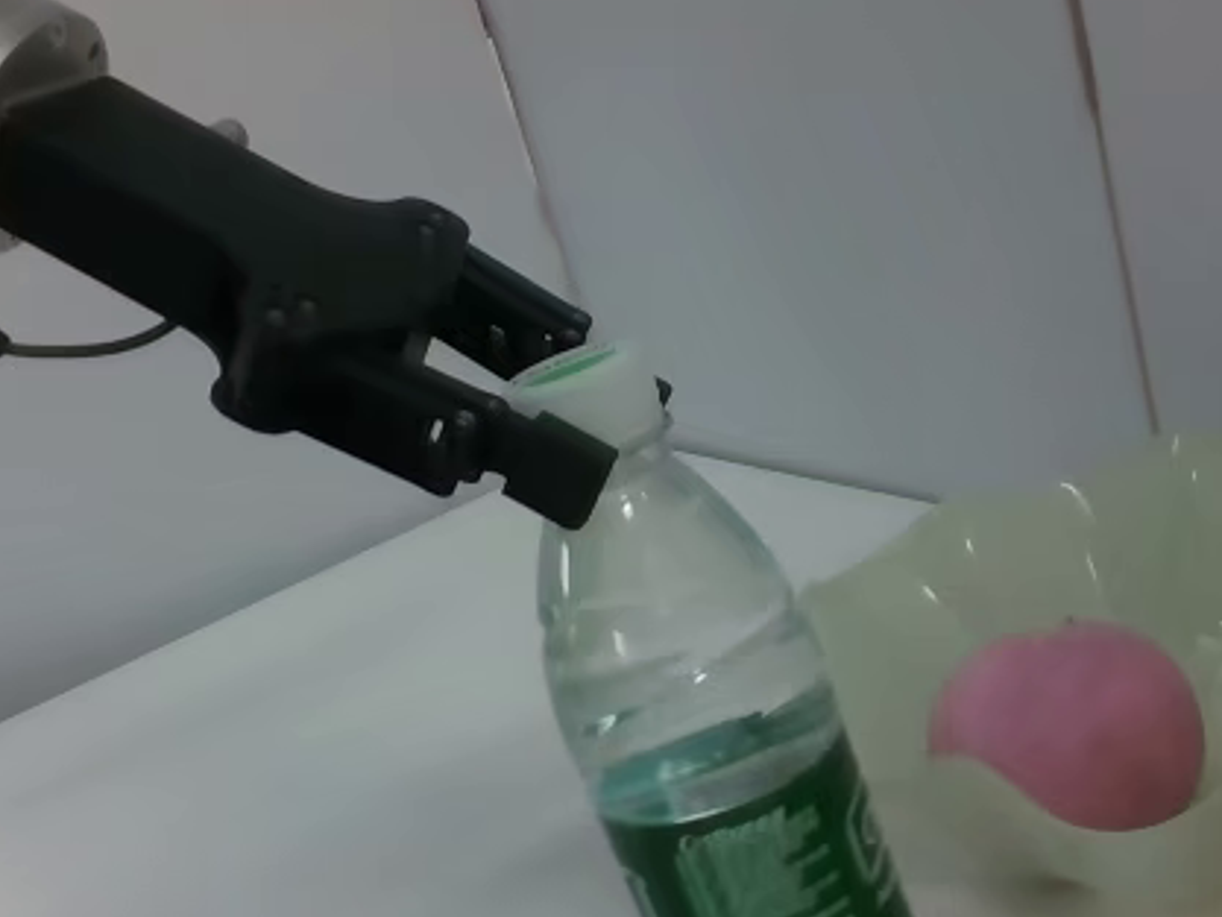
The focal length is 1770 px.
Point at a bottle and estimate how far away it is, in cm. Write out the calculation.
Pixel: (684, 666)
Edge pixels: (589, 786), (829, 692)
Apparent size = sqrt((829 - 589)^2 + (786 - 692)^2) = 258 px
Physical size: about 5.7 cm
Depth = focal length * physical size / apparent size = 1770 * 5.7 / 258 = 39.1 cm
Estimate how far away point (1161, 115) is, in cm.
55.0
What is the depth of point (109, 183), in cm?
36.8
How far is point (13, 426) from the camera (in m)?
0.858
